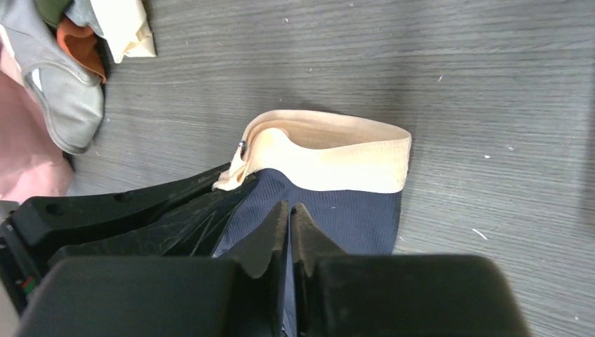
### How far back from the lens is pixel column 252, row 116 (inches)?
About 9 inches

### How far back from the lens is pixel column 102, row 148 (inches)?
About 15 inches

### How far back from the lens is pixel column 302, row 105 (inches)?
About 8 inches

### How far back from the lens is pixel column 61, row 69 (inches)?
About 12 inches

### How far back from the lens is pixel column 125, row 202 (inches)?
About 6 inches

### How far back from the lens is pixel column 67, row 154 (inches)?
About 17 inches

